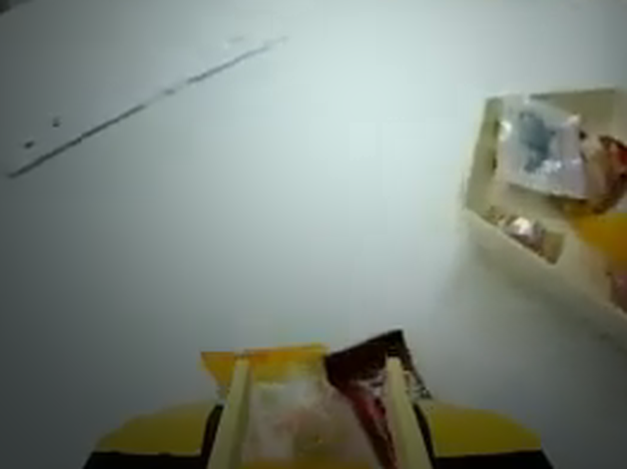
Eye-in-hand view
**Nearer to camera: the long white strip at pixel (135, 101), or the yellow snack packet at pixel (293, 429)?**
The yellow snack packet.

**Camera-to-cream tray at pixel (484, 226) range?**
About 22.3 centimetres.

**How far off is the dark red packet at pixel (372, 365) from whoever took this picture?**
About 19.7 centimetres.

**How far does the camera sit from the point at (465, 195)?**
About 23.9 centimetres.

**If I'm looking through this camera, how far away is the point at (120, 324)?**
About 23.4 centimetres.

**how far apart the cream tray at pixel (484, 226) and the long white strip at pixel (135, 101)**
About 31.0 centimetres.

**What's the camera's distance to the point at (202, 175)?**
About 31.9 centimetres.

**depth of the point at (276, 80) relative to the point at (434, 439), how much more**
About 32.1 centimetres.

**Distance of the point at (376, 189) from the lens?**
About 29.6 centimetres.

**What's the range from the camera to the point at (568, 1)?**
About 55.0 centimetres.

